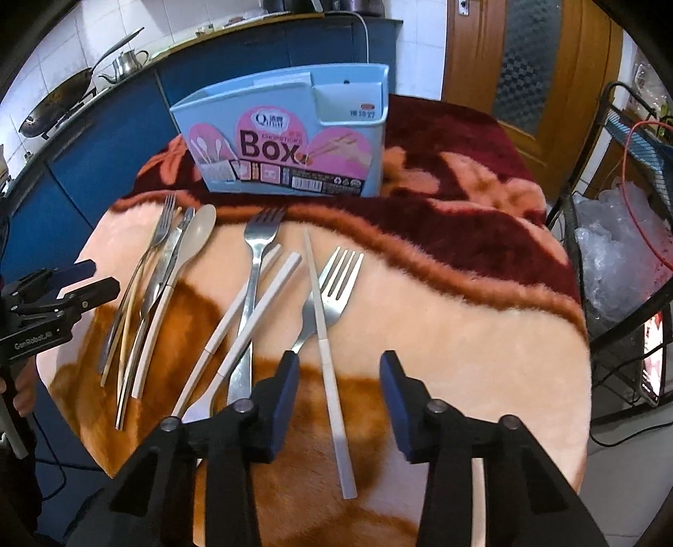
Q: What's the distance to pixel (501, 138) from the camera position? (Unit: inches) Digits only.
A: 10.7
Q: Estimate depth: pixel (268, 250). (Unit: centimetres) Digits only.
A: 17.6
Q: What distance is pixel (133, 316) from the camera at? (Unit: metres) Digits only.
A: 0.168
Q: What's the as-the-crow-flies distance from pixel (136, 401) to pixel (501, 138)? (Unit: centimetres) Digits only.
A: 51.0
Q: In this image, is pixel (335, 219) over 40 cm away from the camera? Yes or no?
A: no
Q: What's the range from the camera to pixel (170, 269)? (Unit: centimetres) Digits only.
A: 18.0
